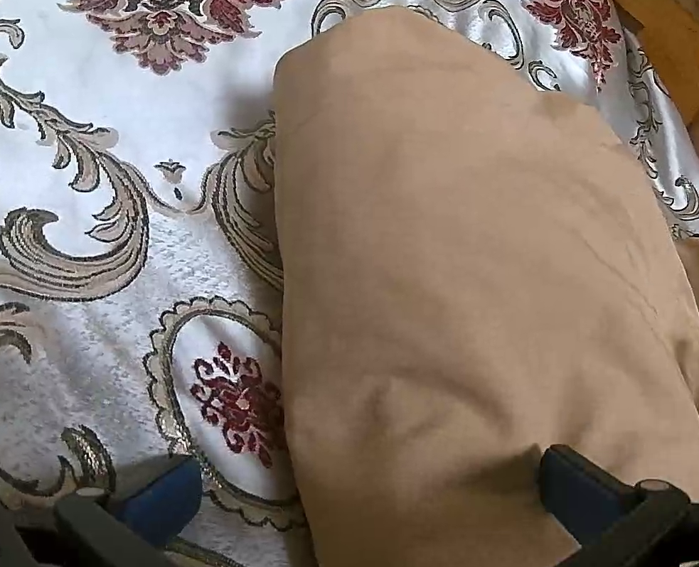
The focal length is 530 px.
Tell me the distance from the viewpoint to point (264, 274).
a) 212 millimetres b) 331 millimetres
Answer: a) 212 millimetres
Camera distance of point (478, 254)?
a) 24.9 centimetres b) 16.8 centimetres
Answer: b) 16.8 centimetres
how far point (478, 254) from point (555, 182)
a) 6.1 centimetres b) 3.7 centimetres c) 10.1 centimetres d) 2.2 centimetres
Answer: a) 6.1 centimetres
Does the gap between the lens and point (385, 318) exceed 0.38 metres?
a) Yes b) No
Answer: b) No
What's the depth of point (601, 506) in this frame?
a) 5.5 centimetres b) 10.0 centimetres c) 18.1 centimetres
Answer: b) 10.0 centimetres
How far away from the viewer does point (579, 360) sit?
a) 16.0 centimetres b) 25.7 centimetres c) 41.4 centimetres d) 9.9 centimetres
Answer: a) 16.0 centimetres
